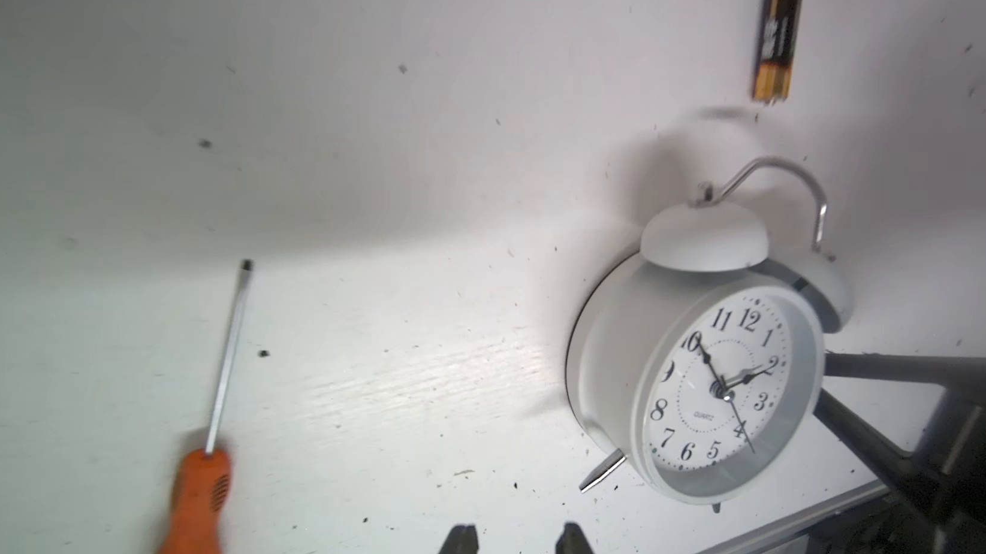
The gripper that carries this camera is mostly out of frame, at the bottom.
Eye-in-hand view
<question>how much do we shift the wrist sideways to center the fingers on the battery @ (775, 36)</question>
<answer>Right 11.8 cm.</answer>
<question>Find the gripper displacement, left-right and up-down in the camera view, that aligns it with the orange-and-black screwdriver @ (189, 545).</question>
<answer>Left 12.8 cm, down 5.8 cm.</answer>
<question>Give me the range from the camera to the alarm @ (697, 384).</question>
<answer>19.8 cm.</answer>
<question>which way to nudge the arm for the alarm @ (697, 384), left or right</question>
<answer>Right.</answer>
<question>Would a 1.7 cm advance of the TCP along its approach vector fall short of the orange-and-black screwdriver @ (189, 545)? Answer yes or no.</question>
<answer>Yes.</answer>
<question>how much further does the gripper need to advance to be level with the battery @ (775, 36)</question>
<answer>15.5 cm.</answer>
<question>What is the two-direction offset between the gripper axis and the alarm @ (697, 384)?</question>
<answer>Right 8.8 cm, down 3.0 cm.</answer>
